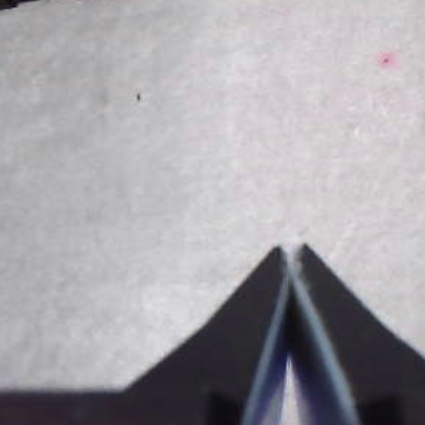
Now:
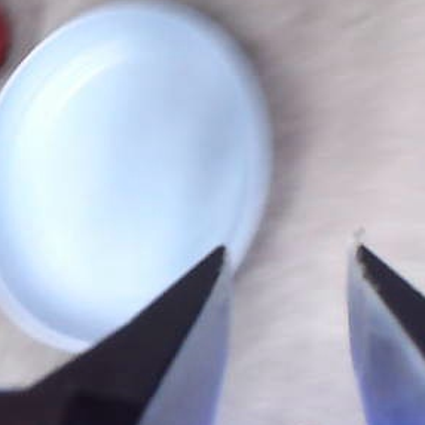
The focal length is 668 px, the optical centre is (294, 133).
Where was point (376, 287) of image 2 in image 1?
on the gripper
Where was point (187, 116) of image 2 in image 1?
[9, 214]
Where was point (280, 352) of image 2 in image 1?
hidden
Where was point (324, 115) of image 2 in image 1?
[127, 180]
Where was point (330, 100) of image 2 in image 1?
[130, 166]
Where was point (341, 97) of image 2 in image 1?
[137, 161]
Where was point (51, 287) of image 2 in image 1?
out of view
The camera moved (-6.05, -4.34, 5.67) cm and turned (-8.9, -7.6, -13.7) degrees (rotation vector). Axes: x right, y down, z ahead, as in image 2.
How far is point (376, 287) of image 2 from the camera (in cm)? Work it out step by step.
In image 1: it moves with the camera, so can't triangulate
Depth ≈ 10.9 cm
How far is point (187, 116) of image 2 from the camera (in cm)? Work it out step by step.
In image 1: (9, 214)
Lens distortion: small
Without the rotation = (9, 214) rotated by (8.9, 7.6, 13.7) degrees = (110, 53)
Disparity in x = 110 - 187 = -77 px
Pixels from centre = 110 - 294 = -184 px
Depth = (focal length × move right - pixels from centre × move ahead) / disparity = (668 × (-6.05) - (-184) × 5.67) / (-77) = (-4041.4 - (-1043.28)) / (-77) = -2998.12 / (-77) = 38.9 cm
